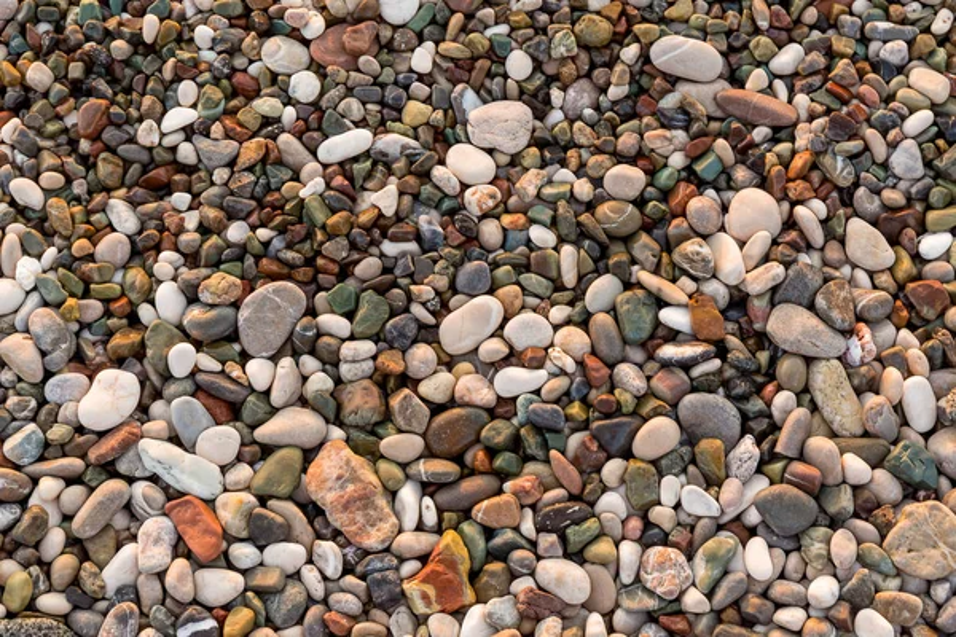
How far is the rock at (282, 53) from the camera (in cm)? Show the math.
Opposite edges: (260, 55), (310, 55)
Real size ≈ 2.9 cm
Size in pixels = 310 - 260 = 50 px
Focal length ≈ 2210 px
Distance = focal length × real size / size in pixels = 2210 × 2.9 / 50 = 128.2 cm
